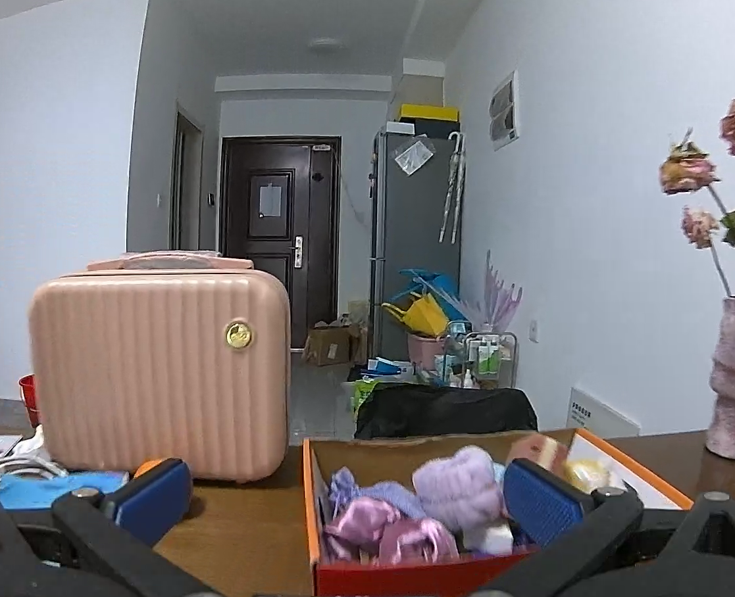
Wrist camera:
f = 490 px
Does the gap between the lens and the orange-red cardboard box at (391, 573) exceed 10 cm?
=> yes
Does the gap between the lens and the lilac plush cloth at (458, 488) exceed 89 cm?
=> no
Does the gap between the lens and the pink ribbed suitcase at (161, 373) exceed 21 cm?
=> yes
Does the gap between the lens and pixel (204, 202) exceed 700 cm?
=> no
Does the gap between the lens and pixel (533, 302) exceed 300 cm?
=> no
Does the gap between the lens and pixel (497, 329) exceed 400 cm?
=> no
